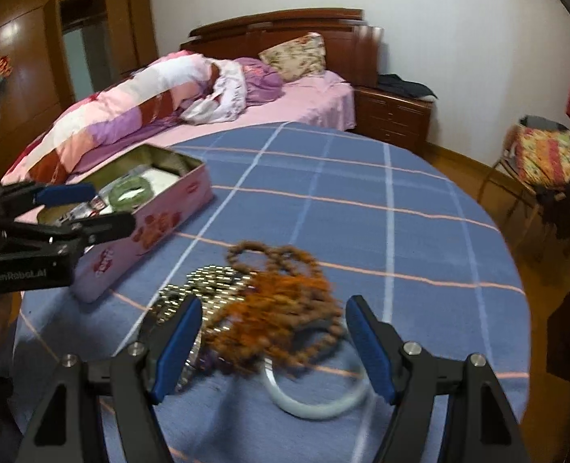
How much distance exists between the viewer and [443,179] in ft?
0.953

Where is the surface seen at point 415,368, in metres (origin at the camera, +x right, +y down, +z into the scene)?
(0.043, 0.043, 0.063)

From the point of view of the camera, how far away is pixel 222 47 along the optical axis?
69.14 inches

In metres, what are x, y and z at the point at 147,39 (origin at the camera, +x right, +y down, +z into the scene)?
(-1.655, -2.422, 2.031)

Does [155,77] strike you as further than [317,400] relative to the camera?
Yes

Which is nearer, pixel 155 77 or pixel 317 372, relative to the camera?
pixel 317 372

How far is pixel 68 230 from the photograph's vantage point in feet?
0.310

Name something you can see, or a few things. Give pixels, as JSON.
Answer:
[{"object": "white bangle", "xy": [315, 400]}]

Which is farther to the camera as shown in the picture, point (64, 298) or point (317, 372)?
point (64, 298)

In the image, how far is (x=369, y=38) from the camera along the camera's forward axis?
4.019 ft

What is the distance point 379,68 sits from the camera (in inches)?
58.85

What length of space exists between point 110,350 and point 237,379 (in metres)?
0.106

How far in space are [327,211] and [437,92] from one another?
6.106 ft

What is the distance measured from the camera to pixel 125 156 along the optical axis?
289mm

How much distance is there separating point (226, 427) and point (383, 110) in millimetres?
1684

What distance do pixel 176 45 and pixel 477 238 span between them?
3277 mm

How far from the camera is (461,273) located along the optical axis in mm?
184

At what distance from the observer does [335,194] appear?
0.908 ft
